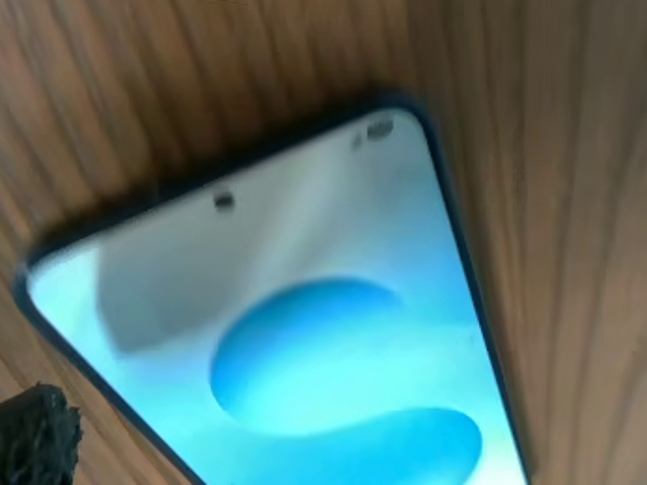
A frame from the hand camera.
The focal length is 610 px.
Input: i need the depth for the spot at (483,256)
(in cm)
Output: 13.4 cm
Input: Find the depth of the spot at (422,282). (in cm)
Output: 12.0 cm
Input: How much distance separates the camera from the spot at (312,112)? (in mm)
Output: 104 mm
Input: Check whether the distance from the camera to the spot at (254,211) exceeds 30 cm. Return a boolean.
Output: false
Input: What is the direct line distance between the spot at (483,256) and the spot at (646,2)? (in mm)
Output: 61 mm
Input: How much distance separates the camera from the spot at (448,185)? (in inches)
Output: 4.7 in
